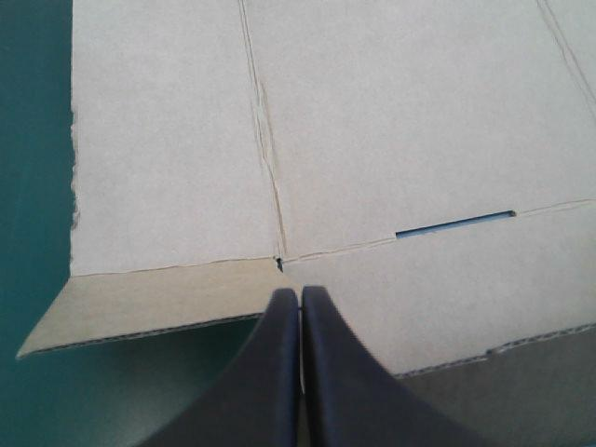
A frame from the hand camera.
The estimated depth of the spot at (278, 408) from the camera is 6.7 cm.
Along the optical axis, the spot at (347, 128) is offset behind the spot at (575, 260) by 3.4 cm.
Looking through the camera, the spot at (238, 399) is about 7.0 cm away.
